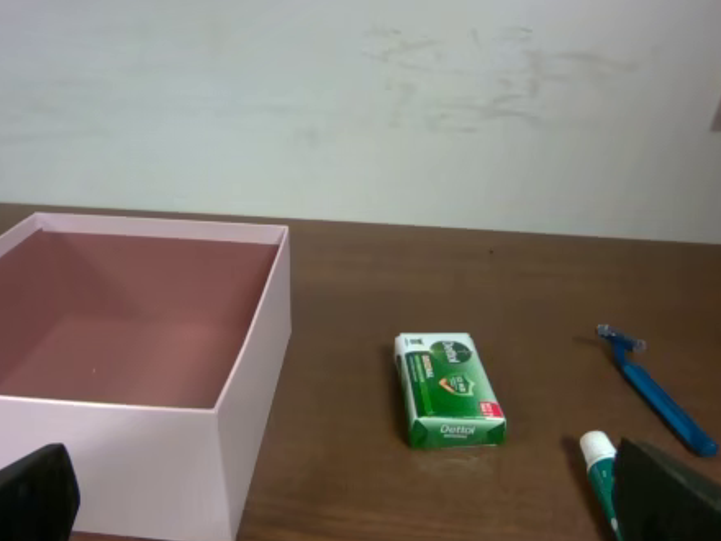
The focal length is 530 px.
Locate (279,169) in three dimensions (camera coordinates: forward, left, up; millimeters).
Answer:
(608, 94, 115)

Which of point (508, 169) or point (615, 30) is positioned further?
point (508, 169)

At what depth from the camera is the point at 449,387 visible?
1.096 ft

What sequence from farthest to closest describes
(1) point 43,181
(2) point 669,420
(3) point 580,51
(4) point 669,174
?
1. (1) point 43,181
2. (4) point 669,174
3. (3) point 580,51
4. (2) point 669,420

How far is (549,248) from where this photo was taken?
0.59m

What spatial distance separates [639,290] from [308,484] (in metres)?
0.38

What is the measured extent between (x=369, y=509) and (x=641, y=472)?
0.749ft

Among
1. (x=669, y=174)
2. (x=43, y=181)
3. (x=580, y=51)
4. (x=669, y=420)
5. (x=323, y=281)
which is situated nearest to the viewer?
(x=669, y=420)

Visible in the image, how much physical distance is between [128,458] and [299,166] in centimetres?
43.2

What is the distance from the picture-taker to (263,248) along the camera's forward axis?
1.261ft

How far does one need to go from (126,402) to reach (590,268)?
45.3cm

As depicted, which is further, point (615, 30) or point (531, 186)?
point (531, 186)

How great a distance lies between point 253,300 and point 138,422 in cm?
20.0

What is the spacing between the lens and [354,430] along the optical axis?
336 mm

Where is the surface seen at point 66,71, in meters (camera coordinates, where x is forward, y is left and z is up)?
(0.566, 0.323, 0.219)

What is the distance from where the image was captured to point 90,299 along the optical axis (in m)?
0.41

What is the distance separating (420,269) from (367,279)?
5.8cm

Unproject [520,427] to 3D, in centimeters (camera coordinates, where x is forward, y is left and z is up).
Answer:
(34.6, -10.2, -10.1)

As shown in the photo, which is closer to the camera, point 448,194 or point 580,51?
point 580,51

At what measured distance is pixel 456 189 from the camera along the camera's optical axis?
2.004 feet

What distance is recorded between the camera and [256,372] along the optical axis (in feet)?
0.94

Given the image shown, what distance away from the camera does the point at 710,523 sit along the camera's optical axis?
6.8 centimetres

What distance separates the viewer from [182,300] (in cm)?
41.3
